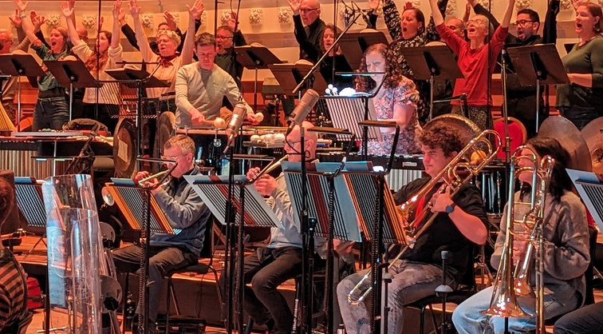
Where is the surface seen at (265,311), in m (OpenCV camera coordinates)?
(-0.20, 0.79, 6.15)

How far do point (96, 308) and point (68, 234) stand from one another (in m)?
0.27

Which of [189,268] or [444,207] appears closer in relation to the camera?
[444,207]

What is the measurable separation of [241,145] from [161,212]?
2.70 feet

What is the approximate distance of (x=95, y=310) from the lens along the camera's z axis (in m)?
3.90

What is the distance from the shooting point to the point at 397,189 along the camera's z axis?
19.5ft

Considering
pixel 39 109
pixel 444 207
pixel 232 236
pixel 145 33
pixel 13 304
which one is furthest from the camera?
pixel 145 33

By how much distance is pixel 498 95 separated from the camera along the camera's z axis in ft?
30.4

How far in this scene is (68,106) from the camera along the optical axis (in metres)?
9.63

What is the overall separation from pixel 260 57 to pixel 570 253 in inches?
163

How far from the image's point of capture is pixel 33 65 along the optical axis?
8.85 meters

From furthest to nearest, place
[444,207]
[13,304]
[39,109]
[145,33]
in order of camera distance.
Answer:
[145,33] > [39,109] > [444,207] > [13,304]

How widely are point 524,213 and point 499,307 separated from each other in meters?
0.64

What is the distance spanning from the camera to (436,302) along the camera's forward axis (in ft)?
16.8

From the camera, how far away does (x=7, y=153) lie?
8.52m

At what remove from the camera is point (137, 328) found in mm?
6187

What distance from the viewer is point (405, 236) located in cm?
466

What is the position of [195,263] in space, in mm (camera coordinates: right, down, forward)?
(-603, 548, 6412)

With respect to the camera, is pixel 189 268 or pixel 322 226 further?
pixel 189 268

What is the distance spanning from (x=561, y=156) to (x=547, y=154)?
141mm

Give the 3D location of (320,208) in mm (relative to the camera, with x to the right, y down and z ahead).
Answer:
(84, 188, 5023)

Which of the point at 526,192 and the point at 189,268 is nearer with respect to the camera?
the point at 526,192

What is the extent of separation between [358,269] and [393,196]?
51.9 inches
